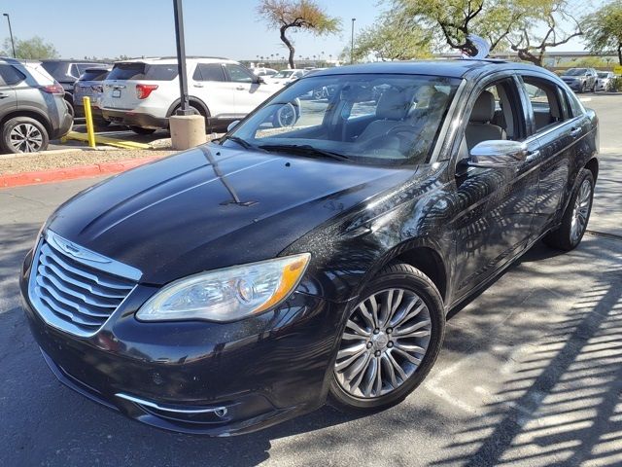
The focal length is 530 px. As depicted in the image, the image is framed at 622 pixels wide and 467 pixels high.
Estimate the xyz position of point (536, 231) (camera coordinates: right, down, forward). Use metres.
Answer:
(1.70, -0.02, 3.99)

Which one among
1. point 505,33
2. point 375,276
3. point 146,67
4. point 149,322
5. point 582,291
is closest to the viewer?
point 149,322

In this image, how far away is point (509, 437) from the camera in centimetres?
250

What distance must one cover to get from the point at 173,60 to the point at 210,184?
1003 cm

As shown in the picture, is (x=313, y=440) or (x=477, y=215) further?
(x=477, y=215)

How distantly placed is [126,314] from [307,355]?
72 centimetres

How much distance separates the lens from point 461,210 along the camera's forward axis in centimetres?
290

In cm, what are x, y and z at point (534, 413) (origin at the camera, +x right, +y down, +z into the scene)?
(112, 91, 267)

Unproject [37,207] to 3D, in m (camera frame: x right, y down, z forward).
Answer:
(-3.24, -0.31, 6.27)

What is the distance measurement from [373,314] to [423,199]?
65 cm

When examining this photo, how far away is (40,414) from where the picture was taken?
103 inches

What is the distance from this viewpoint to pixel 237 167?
10.0ft

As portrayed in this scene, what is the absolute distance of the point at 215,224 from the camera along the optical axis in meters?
2.31

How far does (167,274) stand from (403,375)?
1324 mm

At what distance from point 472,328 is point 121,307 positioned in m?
2.37

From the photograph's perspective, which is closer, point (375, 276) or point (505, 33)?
point (375, 276)

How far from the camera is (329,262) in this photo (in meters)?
2.19

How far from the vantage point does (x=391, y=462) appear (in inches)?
91.9

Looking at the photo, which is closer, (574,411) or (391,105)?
(574,411)

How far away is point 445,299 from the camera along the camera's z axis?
2.93m

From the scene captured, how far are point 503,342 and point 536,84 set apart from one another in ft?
7.18

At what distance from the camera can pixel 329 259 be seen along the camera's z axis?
7.19 feet

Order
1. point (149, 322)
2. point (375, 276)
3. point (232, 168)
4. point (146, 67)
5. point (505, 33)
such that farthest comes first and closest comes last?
point (505, 33) → point (146, 67) → point (232, 168) → point (375, 276) → point (149, 322)
